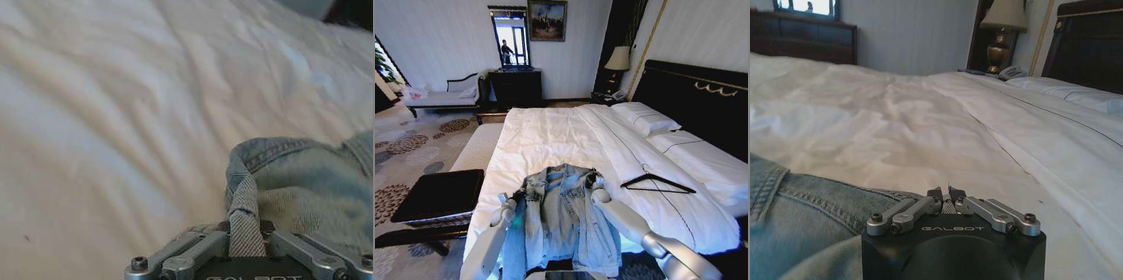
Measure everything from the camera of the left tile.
between the point at (117, 114) and the point at (174, 5) which is further from camera Answer: The point at (174, 5)
I want to know how far the point at (117, 245) is from the point at (271, 77). Round it. Answer: 40 centimeters
Looking at this photo, what's the depth of the point at (366, 21)? Round it. Answer: 316 centimeters
For this image, determine the depth of the point at (271, 77). Round it. Answer: 51 centimeters
Please identify which of the point at (307, 91) and the point at (47, 120) is nearest the camera. Answer: The point at (47, 120)
How far does the point at (117, 245) lie from the point of view of this shot? Round it. Answer: 18 centimeters
